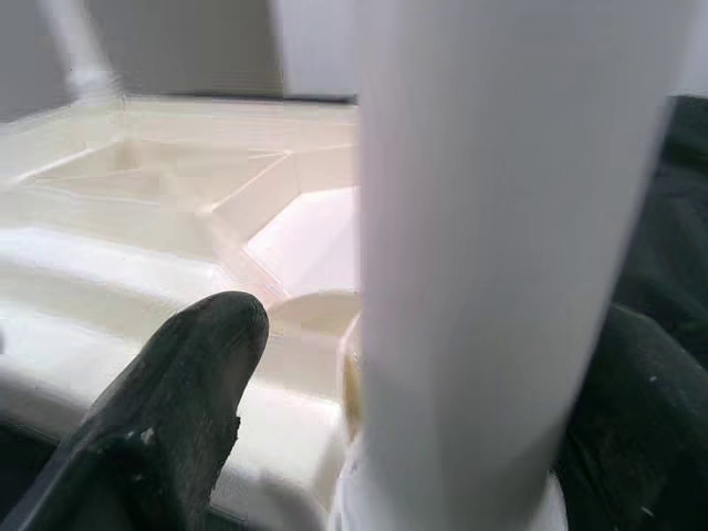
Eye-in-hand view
Input: From where this photo was taken, how far away is pixel (256, 349)?
Output: Around 3.5 in.
Input: Estimate depth: pixel (440, 434).
Output: Around 2.4 in.
Input: How far off is pixel (587, 404) from whoever took this picture?
Output: Around 2.6 in.
Input: Estimate depth: pixel (408, 465).
Output: Around 2.6 in.
